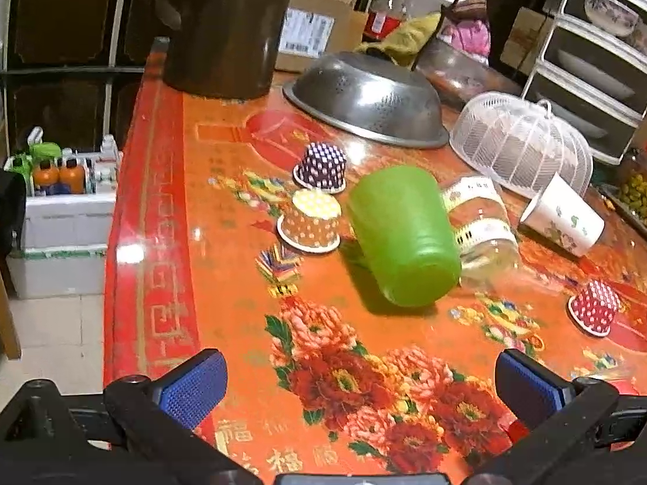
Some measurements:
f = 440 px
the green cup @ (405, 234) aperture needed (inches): 2.4
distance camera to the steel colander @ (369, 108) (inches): 21.3
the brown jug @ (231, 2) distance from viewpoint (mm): 448
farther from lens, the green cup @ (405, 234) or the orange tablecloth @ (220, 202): orange tablecloth
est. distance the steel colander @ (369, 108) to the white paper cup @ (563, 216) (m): 0.276
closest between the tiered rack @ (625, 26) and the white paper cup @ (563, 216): white paper cup
